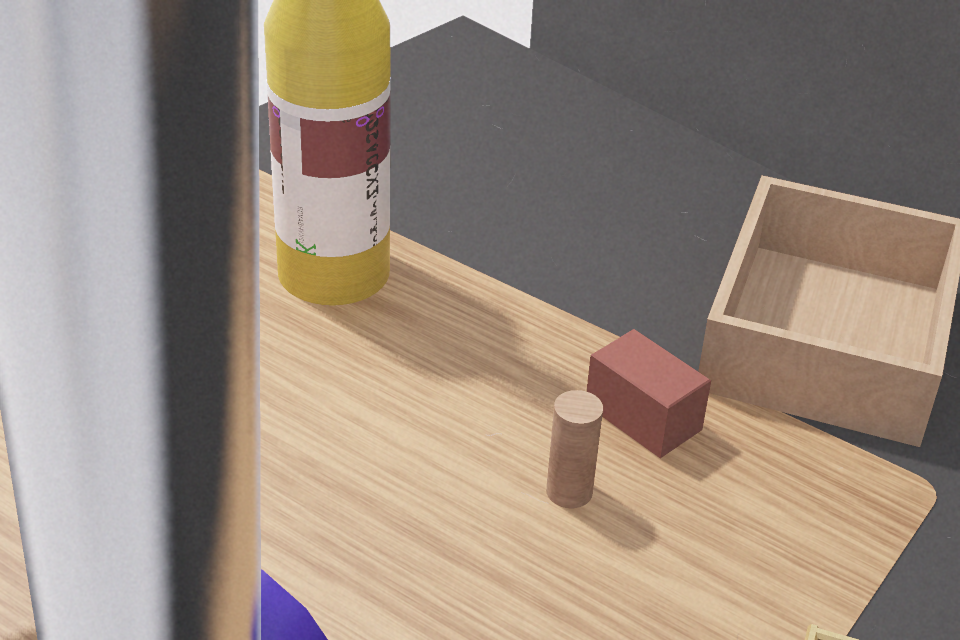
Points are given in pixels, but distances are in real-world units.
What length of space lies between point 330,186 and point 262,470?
7.24 inches

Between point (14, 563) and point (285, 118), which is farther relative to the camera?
point (285, 118)

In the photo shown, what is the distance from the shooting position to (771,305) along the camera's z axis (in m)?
1.007

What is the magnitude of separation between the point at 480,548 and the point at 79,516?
397 millimetres

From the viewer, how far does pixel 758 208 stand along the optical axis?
1.000 m

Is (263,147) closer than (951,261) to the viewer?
No

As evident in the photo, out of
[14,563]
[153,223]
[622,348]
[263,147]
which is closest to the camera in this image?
[153,223]

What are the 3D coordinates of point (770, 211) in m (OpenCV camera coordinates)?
(0.200, -0.075, 1.036)

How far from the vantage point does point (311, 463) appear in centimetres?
87.8

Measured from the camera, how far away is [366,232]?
38.05 inches

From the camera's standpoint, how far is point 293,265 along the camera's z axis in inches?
38.69

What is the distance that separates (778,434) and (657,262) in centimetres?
18.2

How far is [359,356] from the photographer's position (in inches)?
37.57

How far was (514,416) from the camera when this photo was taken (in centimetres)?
91.6

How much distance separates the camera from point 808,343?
0.892 meters

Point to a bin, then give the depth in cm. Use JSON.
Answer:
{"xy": [836, 296], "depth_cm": 101.7}

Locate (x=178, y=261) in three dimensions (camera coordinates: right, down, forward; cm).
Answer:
(-8.1, -1.6, 40.2)

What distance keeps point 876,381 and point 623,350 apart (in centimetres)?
15.0
